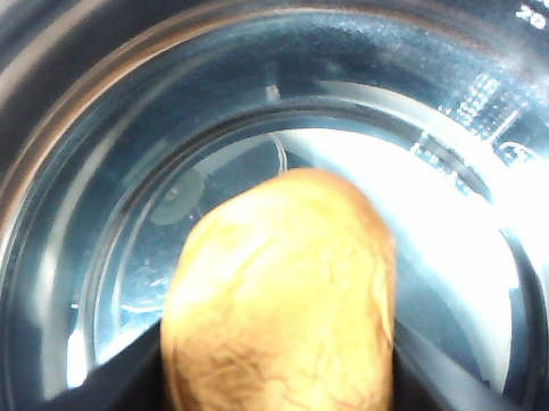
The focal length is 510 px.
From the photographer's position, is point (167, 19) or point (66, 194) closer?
point (167, 19)

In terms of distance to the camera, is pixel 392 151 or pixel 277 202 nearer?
pixel 277 202

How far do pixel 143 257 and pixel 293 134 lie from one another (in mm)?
66

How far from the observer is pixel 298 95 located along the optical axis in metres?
0.17

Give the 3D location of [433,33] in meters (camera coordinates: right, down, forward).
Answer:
(0.044, -0.047, 0.142)

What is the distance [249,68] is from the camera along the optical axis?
162mm

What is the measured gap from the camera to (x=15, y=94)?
0.14 metres

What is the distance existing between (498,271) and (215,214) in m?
0.10

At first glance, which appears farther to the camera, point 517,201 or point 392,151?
point 392,151

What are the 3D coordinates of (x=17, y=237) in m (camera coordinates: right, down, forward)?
(-0.084, 0.011, 0.169)

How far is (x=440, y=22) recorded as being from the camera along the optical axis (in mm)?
139

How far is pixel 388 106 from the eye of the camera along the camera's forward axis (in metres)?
0.16

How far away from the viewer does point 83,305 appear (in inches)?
6.91

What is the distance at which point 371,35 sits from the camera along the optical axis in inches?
5.85

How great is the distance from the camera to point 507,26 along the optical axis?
12.9cm

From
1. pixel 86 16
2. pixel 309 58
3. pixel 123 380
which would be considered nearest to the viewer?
pixel 123 380

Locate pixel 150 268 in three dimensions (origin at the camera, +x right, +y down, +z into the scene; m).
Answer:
(-0.041, 0.021, 0.172)

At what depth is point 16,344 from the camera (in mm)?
164

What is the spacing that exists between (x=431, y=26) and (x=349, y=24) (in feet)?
0.07

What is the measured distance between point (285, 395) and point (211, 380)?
0.042 feet

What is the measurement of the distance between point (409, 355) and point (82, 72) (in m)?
0.12

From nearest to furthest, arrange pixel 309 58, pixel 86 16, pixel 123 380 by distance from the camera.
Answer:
pixel 123 380, pixel 86 16, pixel 309 58

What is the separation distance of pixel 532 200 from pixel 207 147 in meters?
0.10
